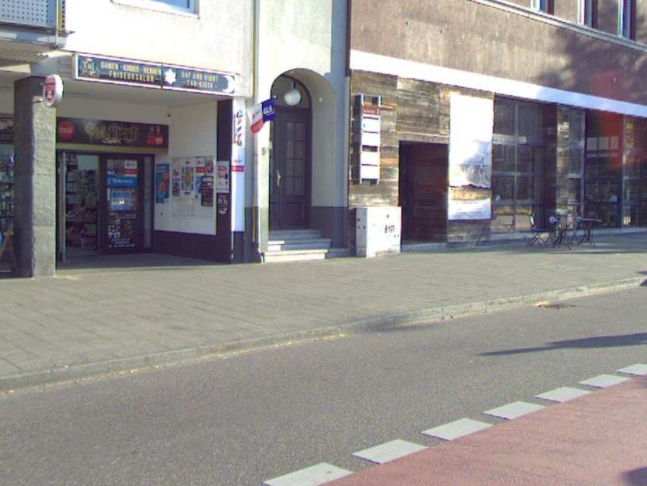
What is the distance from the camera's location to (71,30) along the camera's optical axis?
38.7ft

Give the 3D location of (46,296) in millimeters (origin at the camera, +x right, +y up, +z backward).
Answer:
(-3703, -683, -9887)

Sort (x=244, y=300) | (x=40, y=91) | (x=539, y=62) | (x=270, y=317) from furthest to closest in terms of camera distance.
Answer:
(x=539, y=62) > (x=40, y=91) > (x=244, y=300) > (x=270, y=317)

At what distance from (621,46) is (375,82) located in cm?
1174

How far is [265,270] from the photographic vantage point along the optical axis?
13.4 meters

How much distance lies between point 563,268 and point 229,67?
737 cm

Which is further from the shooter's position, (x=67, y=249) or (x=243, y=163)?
(x=67, y=249)

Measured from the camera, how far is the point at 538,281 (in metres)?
12.9

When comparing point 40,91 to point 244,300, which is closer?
point 244,300

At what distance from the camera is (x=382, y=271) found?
44.6ft

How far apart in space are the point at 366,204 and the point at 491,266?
10.2ft

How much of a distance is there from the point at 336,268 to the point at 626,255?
25.0 feet

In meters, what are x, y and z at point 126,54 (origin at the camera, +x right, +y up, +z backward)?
(-3.35, 3.07, -12.48)

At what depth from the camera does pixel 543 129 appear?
891 inches

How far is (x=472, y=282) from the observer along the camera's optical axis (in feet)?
41.2

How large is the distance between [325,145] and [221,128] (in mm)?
2850

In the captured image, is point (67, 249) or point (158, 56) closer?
point (158, 56)

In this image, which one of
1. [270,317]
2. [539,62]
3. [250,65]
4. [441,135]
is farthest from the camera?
[539,62]

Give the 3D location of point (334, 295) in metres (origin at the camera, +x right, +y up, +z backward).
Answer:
(0.15, -0.70, -10.67)

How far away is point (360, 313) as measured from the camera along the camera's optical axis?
372 inches

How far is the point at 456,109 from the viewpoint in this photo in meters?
18.8

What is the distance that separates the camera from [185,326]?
832cm

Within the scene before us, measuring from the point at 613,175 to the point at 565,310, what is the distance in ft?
55.5
